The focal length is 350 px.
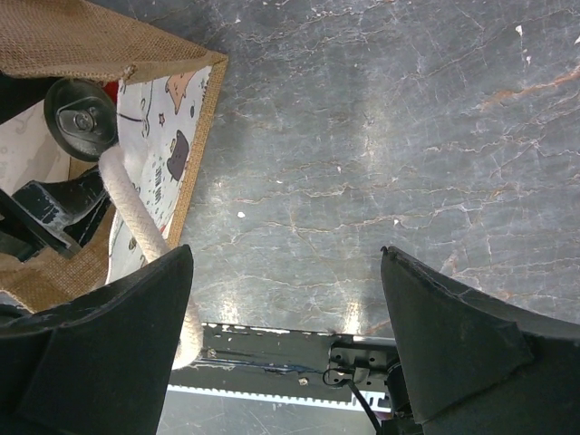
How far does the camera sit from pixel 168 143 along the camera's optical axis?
25.5 cm

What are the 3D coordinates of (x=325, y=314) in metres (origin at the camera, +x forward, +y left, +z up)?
(0.412, -0.042, -0.111)

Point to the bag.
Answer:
[136, 55]

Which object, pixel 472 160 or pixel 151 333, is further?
pixel 472 160

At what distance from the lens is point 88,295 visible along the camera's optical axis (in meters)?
0.093

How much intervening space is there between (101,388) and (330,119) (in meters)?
0.284

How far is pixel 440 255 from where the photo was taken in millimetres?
364

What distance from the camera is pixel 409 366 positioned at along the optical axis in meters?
0.117

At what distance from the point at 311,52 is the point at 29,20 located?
196mm

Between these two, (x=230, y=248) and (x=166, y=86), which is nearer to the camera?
(x=166, y=86)

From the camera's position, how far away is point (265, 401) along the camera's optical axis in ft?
1.580

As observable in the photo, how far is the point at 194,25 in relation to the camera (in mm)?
298

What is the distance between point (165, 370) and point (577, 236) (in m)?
0.392

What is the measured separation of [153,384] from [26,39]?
0.672ft

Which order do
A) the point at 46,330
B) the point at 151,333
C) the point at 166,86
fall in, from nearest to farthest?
the point at 46,330 → the point at 151,333 → the point at 166,86

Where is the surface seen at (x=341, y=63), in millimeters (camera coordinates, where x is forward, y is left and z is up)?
(299, -44, 131)

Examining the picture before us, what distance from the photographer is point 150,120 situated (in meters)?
0.217

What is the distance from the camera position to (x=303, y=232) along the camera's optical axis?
370 mm
